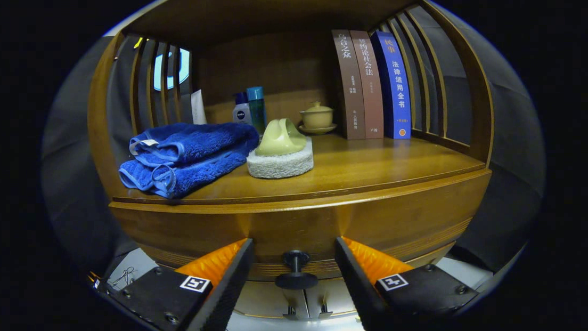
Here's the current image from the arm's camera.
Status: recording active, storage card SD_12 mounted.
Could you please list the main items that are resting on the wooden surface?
The surface holds blue towels, a pale yellow-green handled item with a whitish fuzzy base, bottles or tubes, a lidded cup on a saucer, and three upright books.

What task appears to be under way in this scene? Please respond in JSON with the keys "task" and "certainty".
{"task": "possibly tidying or cleaning a wooden shelf with a gripper", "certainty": "low"}

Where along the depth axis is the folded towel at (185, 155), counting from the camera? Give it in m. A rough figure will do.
Its depth is about 0.16 m.

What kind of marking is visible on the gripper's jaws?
Each jaw bears a small square black-and-white fiducial marker.

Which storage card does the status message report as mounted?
SD_12

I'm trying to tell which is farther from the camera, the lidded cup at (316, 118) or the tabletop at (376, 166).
The lidded cup is the farther one.

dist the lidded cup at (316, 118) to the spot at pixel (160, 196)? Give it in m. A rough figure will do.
Straight line: 0.32 m.

